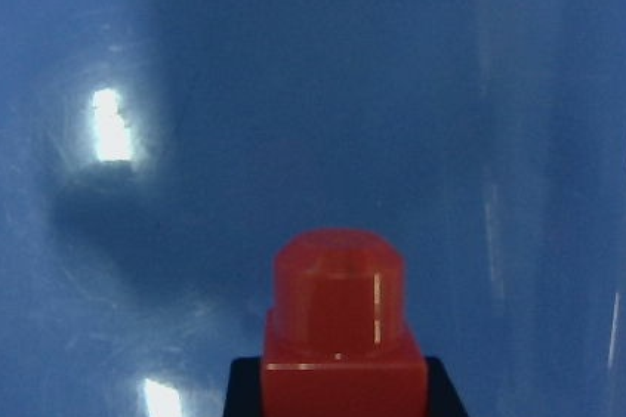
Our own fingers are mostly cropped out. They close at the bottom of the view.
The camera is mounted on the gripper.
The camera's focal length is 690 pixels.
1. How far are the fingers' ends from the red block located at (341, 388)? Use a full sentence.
The distance separating the red block located at (341, 388) from the fingertips is 3.4 cm.
